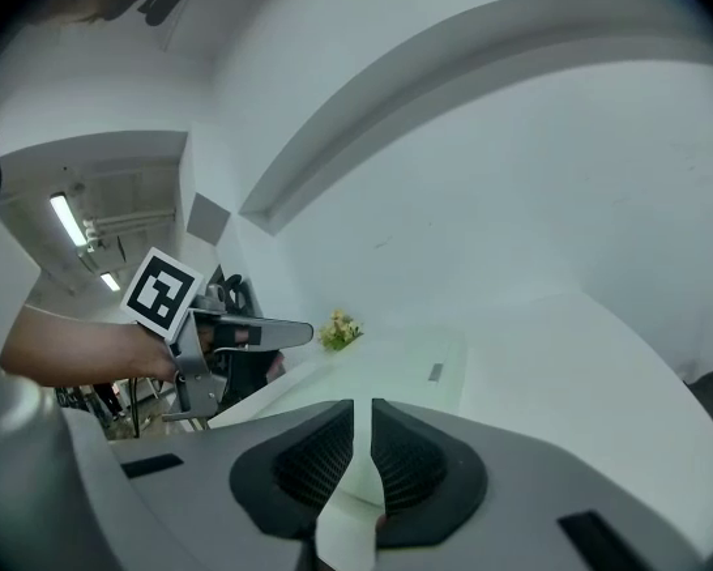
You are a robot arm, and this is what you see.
Need the farther of the surface at column 506, row 357 and the surface at column 209, row 251 from the camera.
the surface at column 209, row 251

Quick one: the surface at column 301, row 261 or the surface at column 197, row 322, which is farther out from the camera?
the surface at column 301, row 261

What's the camera depth reading for the surface at column 193, row 311?
approximately 140 millimeters

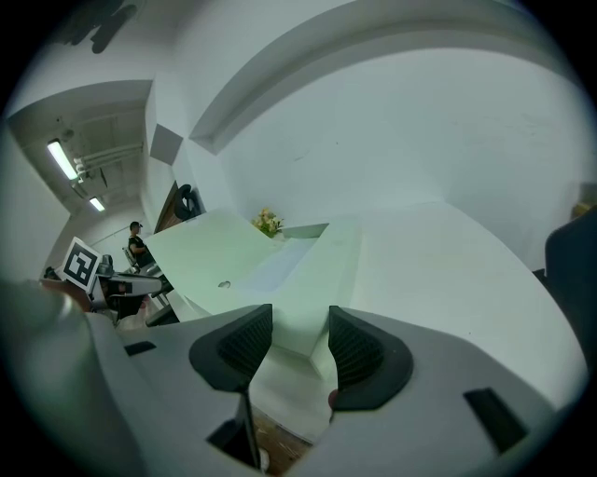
Need the farther of the surface at column 218, row 151 and the surface at column 406, row 299 from the camera.
the surface at column 218, row 151

Quick one: the surface at column 303, row 176 or the surface at column 368, row 121, which is farther out from the camera?
the surface at column 303, row 176

What's the camera depth reading for the surface at column 306, row 216?
approximately 677 millimeters

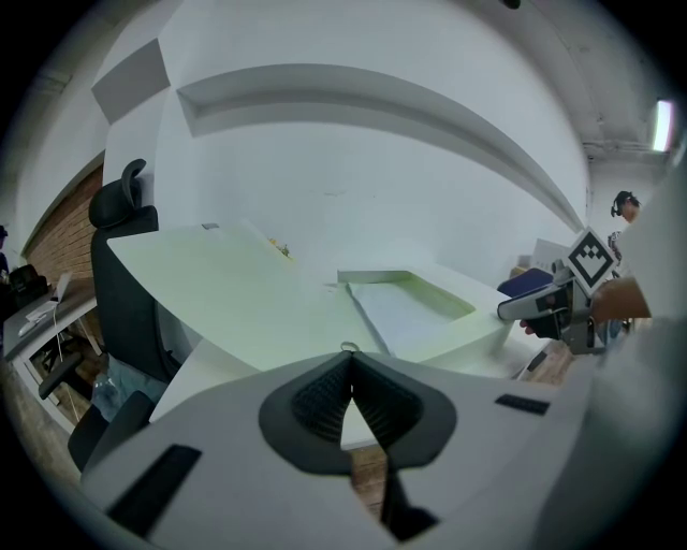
What's the camera depth reading for the surface at column 329, row 205?
approximately 599 millimeters

